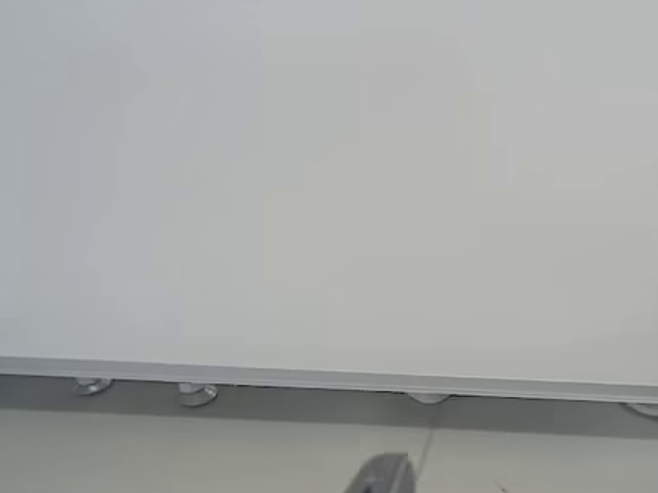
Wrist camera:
Tell me how far into the scene the spot at (x=104, y=455) sits, measured from the camera.
0.715 meters

Depth of the spot at (x=35, y=487) from the viewer?
0.692 meters

I'd like the distance from the camera to the spot at (x=424, y=330).
0.648 meters

Could you tell me how far apart the spot at (x=424, y=330) and the spot at (x=35, y=487) really are?
0.347 meters

In three-dimensional space, how far apart are the spot at (x=258, y=323) and the spot at (x=588, y=245)?
0.291 meters

Estimate the distance that separates the spot at (x=485, y=85) and the spot at (x=104, y=455).
0.460 meters

